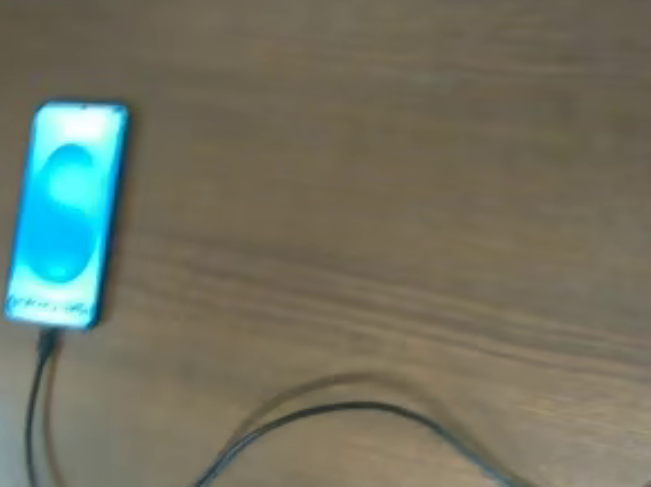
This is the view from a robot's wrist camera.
How long is the phone near x=75, y=146 physically? (in meters) Answer in JSON. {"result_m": 0.160}
Checking: how far is the phone near x=75, y=146 from my camera right now? (in meters) Answer in JSON. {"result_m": 0.524}
